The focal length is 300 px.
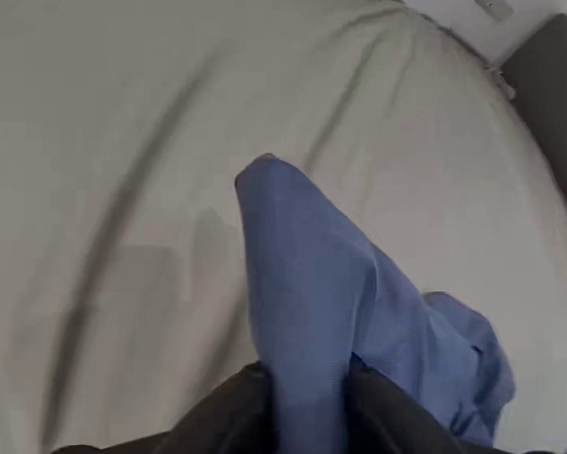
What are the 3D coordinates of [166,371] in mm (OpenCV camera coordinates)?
(-82, 98, 183)

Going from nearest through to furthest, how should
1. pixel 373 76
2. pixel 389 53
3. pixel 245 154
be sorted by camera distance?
1. pixel 245 154
2. pixel 373 76
3. pixel 389 53

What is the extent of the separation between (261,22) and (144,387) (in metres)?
0.483

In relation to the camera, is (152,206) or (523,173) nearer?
(152,206)

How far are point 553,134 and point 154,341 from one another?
1322 millimetres

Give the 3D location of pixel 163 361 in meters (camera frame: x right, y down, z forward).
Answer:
(-0.084, 0.092, 0.186)

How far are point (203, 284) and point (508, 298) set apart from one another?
1.398 feet

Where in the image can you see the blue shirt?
(312, 302)

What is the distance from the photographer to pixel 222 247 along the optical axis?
0.237 m

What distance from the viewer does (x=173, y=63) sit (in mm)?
294

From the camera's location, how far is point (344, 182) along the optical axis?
12.55 inches

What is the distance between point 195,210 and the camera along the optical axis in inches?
9.45

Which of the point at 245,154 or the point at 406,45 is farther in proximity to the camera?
the point at 406,45

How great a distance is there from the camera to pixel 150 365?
0.595 feet

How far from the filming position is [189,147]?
0.260 m

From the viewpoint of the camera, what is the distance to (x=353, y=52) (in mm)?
472

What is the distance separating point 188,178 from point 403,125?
0.340 metres

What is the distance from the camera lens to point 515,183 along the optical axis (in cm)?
55.6
